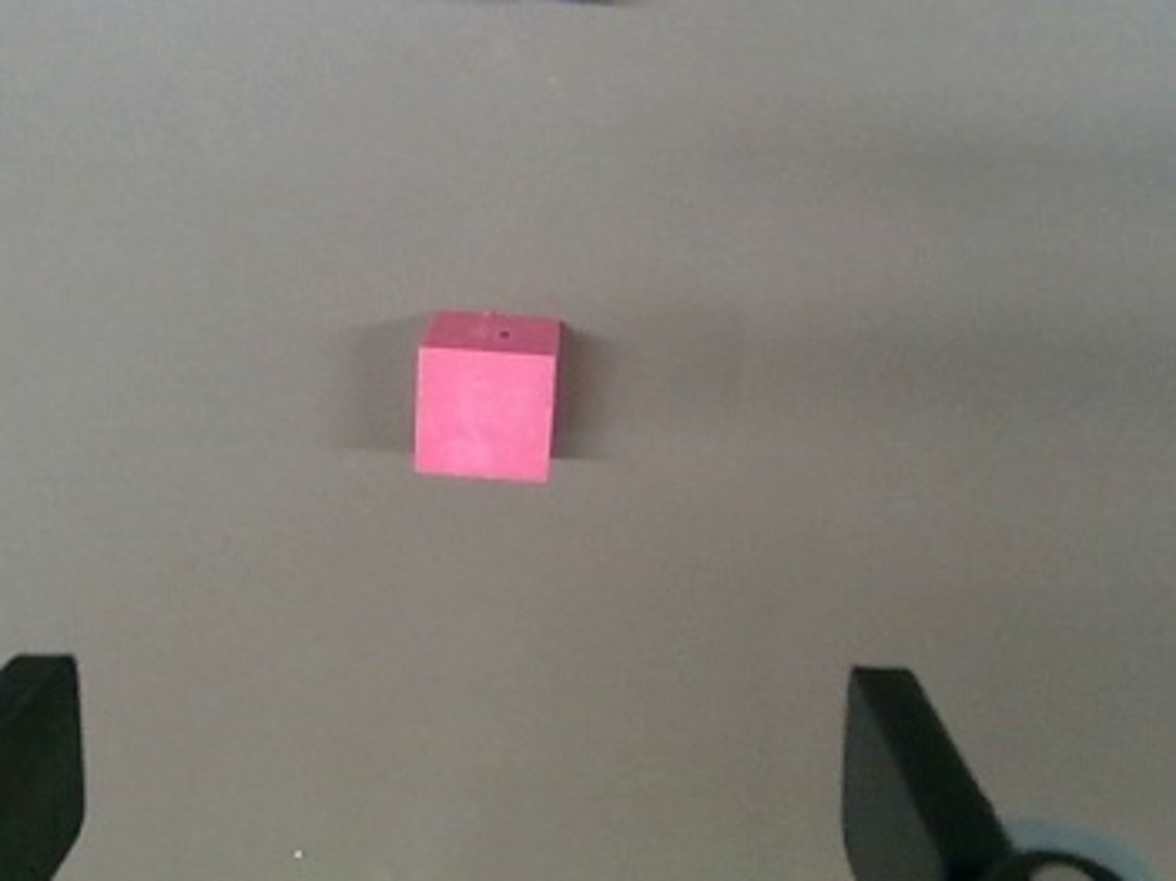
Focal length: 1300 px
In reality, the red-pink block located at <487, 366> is 6.0 cm wide.
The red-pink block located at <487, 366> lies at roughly 56.9 cm from the camera.
